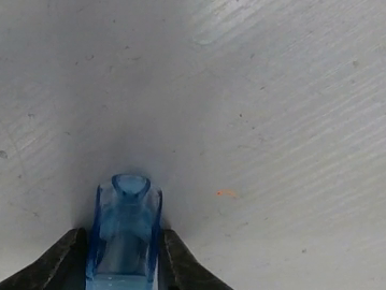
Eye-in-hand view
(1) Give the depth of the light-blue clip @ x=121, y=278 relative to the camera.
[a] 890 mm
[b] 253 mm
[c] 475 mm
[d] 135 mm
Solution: [d]
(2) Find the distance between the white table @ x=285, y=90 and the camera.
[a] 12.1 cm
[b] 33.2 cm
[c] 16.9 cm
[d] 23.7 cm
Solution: [a]
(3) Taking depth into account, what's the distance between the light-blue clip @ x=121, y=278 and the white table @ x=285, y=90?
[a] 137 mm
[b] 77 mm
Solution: [b]
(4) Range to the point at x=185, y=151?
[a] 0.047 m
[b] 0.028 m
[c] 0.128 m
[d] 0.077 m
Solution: [c]
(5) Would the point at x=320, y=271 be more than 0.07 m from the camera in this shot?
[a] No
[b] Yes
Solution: [b]
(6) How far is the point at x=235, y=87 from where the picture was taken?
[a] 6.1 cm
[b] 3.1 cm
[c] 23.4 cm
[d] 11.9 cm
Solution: [d]
